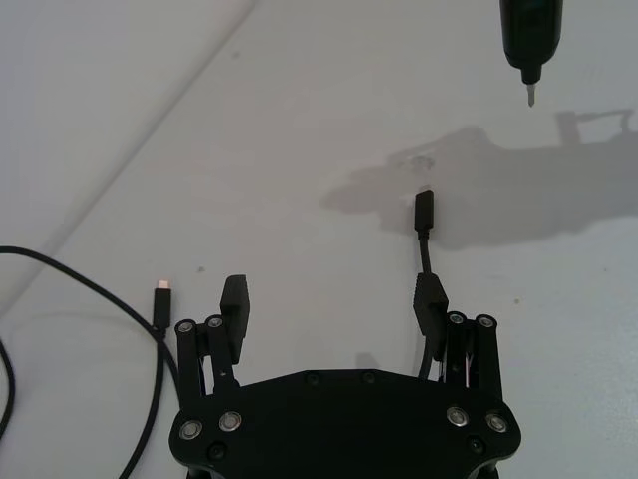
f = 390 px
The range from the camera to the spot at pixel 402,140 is 0.320 m.
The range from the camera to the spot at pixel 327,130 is 0.359 m.
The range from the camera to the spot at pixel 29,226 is 0.368 m.
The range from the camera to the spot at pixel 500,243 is 0.249 m.
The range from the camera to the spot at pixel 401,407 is 0.104 m.
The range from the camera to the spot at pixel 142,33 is 0.440 m.
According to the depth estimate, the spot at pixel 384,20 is 0.419 m from the camera.
